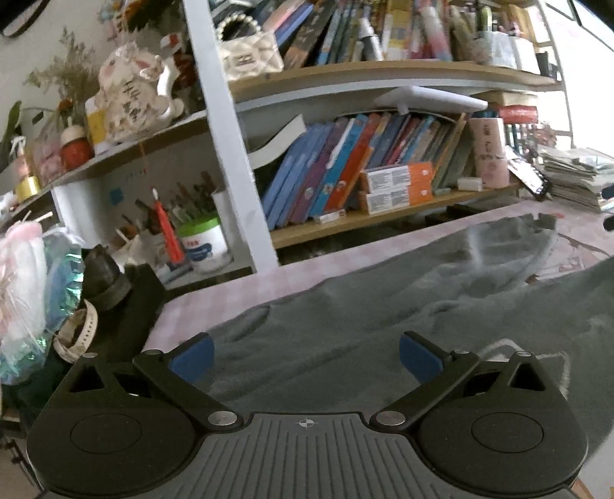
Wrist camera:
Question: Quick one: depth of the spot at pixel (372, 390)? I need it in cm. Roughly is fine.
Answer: 20 centimeters

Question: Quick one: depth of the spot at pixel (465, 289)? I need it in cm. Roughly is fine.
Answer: 27 centimeters

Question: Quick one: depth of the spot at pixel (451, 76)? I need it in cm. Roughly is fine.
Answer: 50 centimeters

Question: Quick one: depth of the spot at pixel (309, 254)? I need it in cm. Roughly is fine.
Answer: 55 centimeters

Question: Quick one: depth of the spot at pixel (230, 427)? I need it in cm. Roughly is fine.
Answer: 6 centimeters

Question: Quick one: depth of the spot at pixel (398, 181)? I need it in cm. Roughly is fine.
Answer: 51 centimeters

